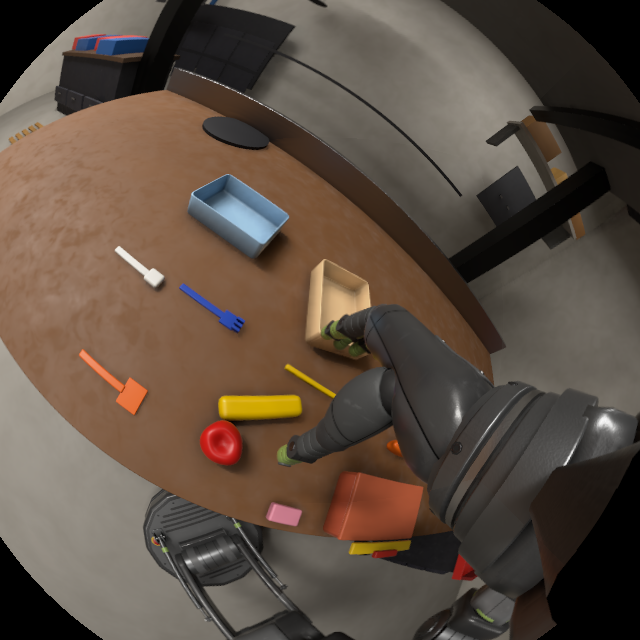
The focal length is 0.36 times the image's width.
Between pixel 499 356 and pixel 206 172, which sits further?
pixel 499 356

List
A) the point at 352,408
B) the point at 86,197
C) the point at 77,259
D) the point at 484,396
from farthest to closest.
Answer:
the point at 86,197 > the point at 77,259 > the point at 352,408 > the point at 484,396

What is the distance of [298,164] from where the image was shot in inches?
28.41

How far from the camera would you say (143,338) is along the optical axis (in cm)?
25.9

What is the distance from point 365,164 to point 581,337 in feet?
15.336

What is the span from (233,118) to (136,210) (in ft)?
2.159

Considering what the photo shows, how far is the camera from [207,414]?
27.4 cm

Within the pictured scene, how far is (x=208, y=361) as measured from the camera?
1.004 feet

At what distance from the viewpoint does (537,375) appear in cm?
250.8

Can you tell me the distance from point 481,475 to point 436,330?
0.824 meters

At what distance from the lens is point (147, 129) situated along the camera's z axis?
0.382m

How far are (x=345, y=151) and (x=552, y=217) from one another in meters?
3.321

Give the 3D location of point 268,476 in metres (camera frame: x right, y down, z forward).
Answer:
(-0.075, 0.227, 0.280)

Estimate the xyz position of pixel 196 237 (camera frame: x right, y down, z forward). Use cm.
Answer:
(-22.9, -15.3, 37.2)

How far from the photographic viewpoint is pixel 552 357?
238.1 cm

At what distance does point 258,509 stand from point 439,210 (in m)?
4.566

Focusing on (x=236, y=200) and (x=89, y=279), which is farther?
(x=236, y=200)

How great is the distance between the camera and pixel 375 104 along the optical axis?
2.473 metres

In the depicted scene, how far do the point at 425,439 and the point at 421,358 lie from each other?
33 millimetres

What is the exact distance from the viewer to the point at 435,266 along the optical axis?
90.1 centimetres

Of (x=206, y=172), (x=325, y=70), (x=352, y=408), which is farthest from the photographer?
(x=325, y=70)

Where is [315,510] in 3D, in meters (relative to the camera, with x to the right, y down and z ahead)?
(-0.007, 0.307, 0.288)

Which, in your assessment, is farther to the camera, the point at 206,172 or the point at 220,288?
the point at 206,172
